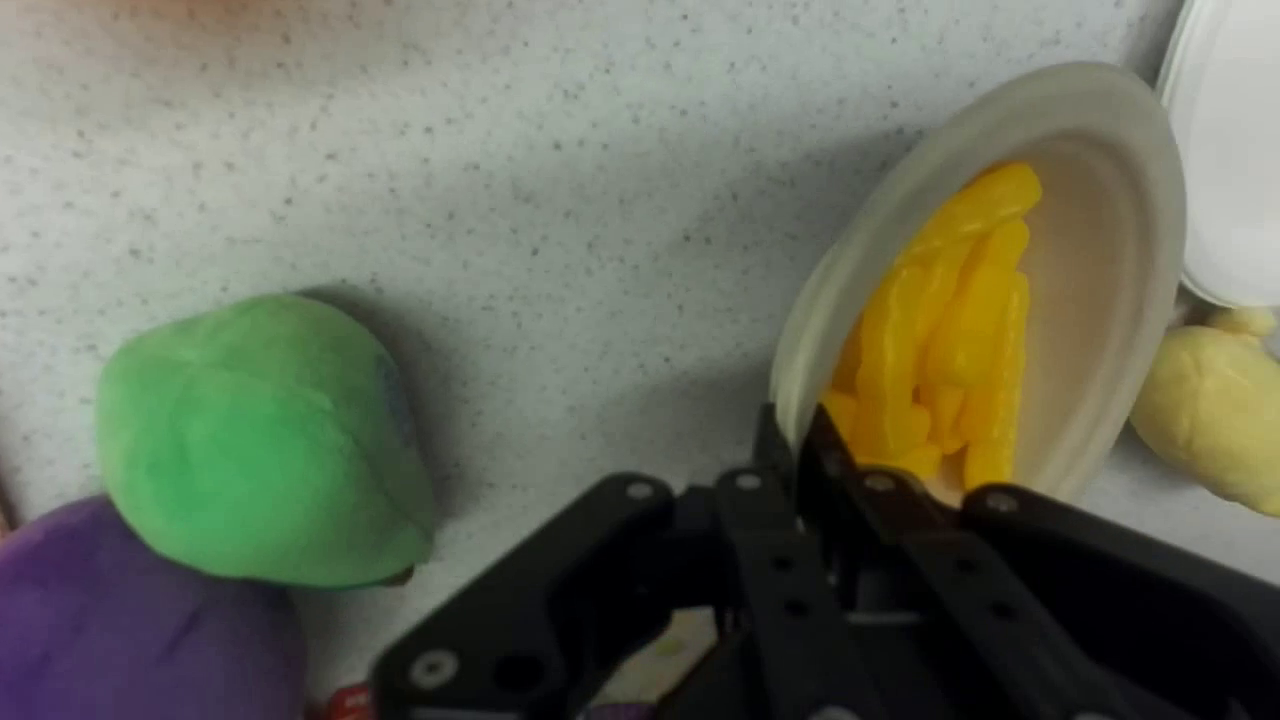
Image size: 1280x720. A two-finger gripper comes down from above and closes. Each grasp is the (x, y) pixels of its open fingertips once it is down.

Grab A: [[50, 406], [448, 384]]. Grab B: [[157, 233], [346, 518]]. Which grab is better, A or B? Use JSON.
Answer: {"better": "A", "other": "finger_hits_object"}

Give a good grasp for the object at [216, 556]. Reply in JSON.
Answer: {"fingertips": [[48, 417], [468, 430]]}

